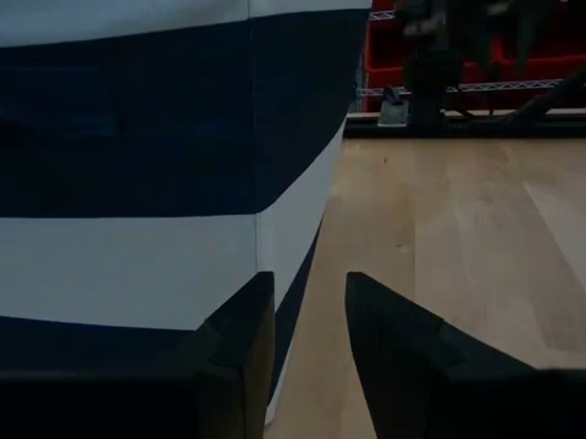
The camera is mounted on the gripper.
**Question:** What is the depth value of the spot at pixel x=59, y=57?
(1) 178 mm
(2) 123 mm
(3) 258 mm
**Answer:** 2

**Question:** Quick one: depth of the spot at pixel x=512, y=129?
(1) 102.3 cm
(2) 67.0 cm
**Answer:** 2

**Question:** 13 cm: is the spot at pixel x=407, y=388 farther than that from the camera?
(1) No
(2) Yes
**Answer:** 1

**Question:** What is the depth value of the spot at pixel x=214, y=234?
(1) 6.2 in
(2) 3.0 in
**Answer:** 1

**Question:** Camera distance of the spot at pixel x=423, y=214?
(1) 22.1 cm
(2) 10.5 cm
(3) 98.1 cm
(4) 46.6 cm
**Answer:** 4

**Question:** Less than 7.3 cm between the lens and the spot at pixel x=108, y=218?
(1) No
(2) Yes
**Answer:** 1

